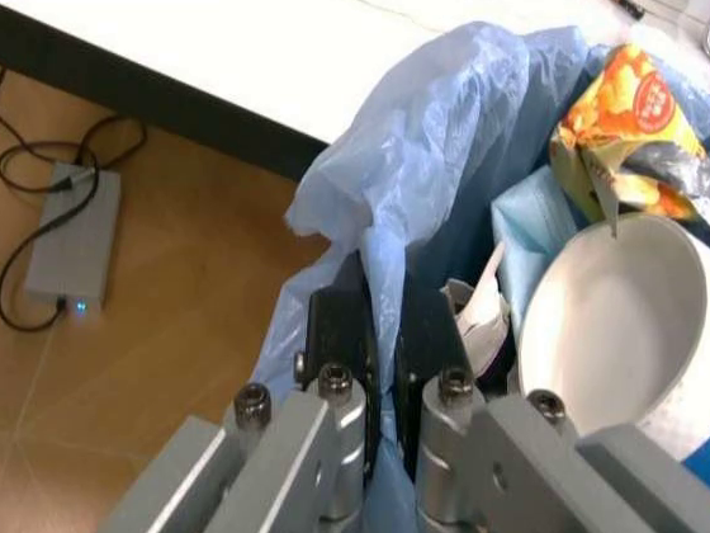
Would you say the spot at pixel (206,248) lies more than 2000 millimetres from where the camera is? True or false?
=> False.
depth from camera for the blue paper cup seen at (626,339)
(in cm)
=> 12.0 centimetres.
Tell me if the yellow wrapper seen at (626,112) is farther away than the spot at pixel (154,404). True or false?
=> False.
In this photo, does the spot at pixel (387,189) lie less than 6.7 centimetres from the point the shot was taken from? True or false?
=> False.
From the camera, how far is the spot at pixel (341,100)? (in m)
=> 0.236 metres.
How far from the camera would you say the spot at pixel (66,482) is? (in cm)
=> 72.2 centimetres.
